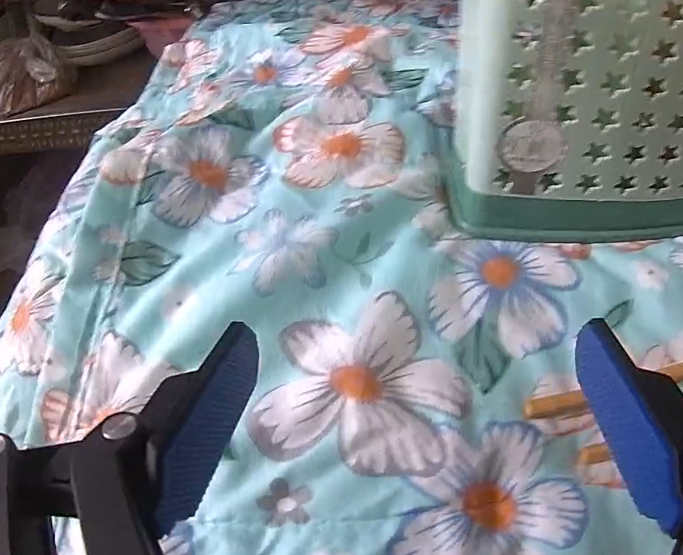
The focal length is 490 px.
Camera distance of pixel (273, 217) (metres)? 0.220 metres
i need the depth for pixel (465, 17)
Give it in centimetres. 18.0 centimetres
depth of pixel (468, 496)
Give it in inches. 5.8 inches
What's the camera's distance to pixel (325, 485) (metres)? 0.153 metres
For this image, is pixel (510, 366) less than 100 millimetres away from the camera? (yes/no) no
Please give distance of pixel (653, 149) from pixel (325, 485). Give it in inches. 7.3 inches
